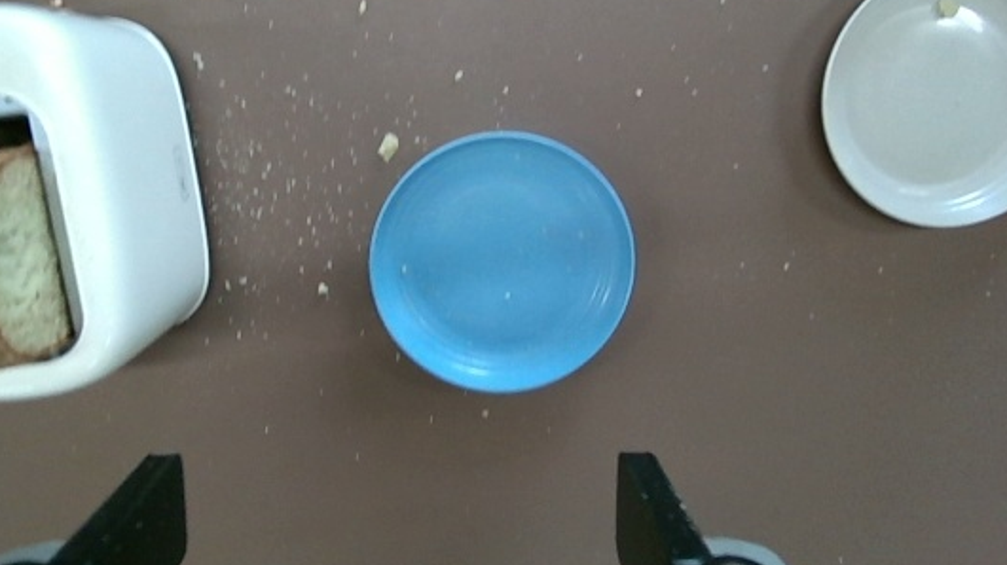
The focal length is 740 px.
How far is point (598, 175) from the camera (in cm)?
54.0
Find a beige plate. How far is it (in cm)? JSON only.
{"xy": [945, 90], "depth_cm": 54.8}
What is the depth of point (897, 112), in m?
0.550
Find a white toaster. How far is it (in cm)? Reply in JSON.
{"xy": [124, 173], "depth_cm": 42.7}
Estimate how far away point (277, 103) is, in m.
0.555
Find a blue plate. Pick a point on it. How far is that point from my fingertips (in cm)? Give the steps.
Where the fingertips would meet: pixel (403, 469), depth: about 16.4 cm
Blue plate: pixel (501, 258), depth: about 56.7 cm
Forward = object depth - fingertip depth = 56.7 - 16.4 = 40.3 cm
Right of the fingertips: about 5.0 cm
Down from the fingertips: about -1.1 cm
Total distance = sqrt(forward^2 + right^2 + down^2) = sqrt(40.3^2 + 5.0^2 + (-1.1)^2) = 40.6 cm
